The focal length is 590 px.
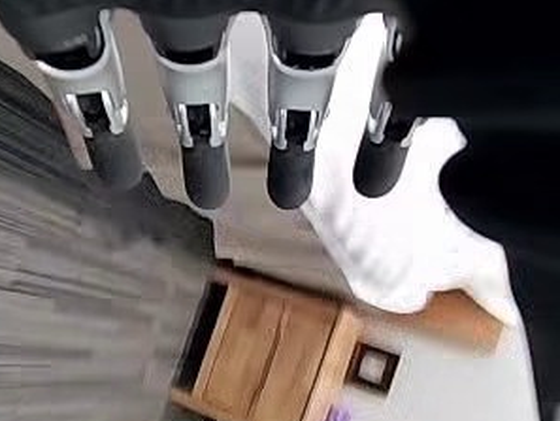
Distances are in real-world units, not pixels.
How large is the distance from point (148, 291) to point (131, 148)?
1263mm

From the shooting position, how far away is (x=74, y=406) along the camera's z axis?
121.3cm

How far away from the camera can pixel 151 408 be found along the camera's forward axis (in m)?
1.49

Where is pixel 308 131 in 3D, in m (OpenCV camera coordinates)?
(0.007, -0.021, 0.166)

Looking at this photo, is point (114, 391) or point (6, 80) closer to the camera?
point (6, 80)

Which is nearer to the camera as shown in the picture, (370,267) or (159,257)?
(370,267)

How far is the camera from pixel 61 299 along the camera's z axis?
1118 mm

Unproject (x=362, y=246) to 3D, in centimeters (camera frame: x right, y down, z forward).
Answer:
(11.4, 5.1, 82.5)

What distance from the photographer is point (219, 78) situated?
0.478ft

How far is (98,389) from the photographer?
1.28 metres

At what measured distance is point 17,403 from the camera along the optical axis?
106.0 cm

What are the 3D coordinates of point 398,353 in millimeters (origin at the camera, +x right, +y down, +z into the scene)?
(338, 410, 1660)

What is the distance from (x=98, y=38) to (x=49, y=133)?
98.1 centimetres

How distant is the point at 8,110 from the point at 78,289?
380 mm

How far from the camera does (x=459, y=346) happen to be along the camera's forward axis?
1.63 metres

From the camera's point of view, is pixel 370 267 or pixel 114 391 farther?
pixel 114 391

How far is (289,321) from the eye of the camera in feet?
4.93

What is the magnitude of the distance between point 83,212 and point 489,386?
1149mm

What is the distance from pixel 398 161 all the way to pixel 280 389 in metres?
1.35

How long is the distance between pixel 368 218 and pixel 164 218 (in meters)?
0.73

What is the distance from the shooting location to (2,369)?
1.01 m
